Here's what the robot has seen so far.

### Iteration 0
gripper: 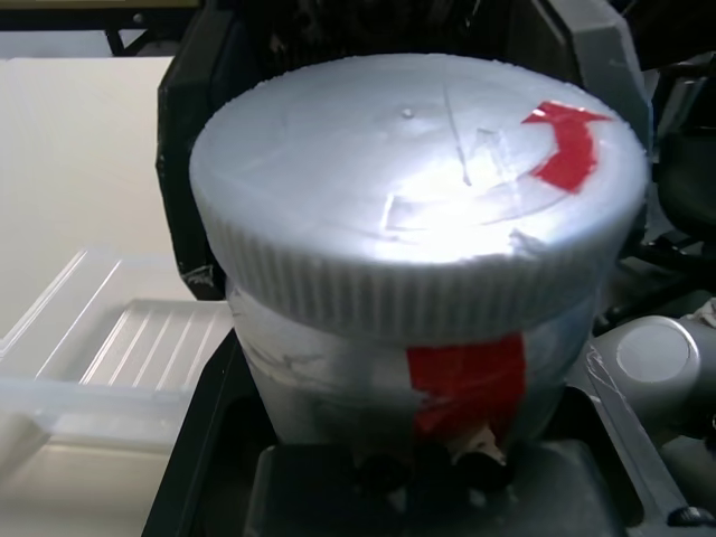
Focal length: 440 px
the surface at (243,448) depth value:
8 cm.
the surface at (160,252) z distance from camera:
31 cm.
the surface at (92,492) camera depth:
18 cm.
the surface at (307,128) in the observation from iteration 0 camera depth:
6 cm.

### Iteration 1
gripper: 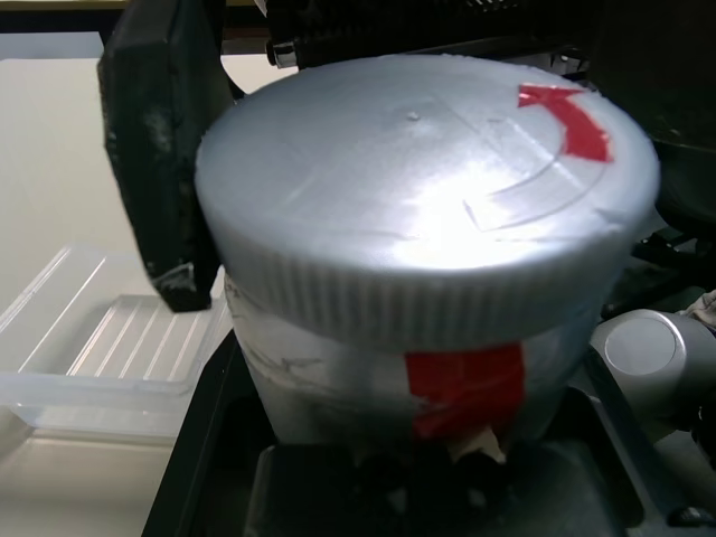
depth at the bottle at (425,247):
5 cm.
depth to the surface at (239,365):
8 cm.
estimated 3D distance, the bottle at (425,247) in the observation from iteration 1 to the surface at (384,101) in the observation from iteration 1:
3 cm.
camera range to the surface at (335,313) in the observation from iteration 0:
5 cm.

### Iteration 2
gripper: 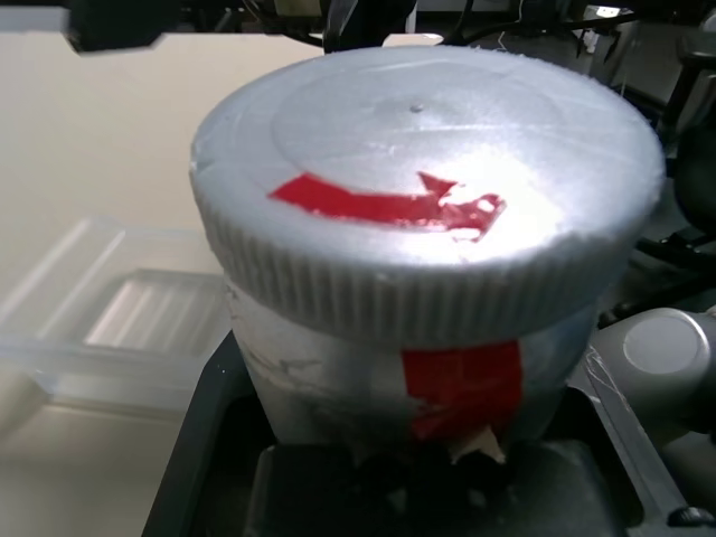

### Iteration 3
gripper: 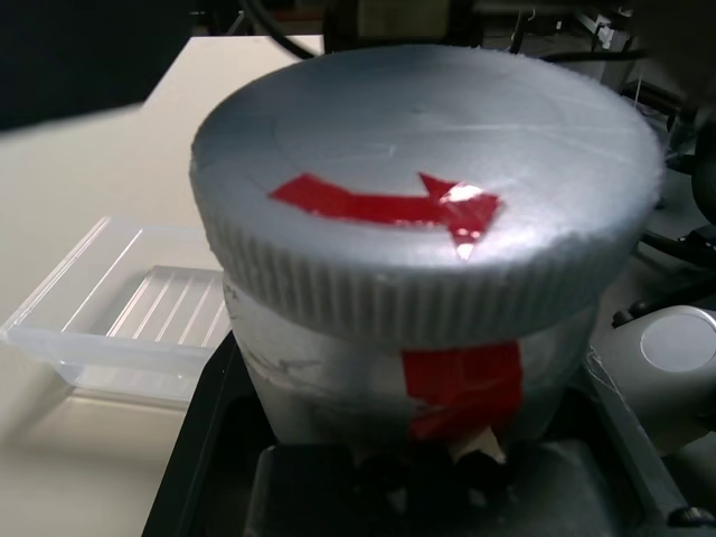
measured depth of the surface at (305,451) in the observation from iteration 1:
6 cm.
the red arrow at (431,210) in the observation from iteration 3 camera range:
5 cm.
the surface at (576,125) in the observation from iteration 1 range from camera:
6 cm.
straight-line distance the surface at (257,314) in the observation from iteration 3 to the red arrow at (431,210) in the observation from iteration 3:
3 cm.
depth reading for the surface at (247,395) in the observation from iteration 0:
8 cm.
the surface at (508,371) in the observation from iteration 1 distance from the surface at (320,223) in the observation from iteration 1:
3 cm.
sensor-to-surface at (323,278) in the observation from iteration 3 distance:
5 cm.
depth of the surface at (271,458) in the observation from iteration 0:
6 cm.
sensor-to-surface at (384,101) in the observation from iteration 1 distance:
7 cm.
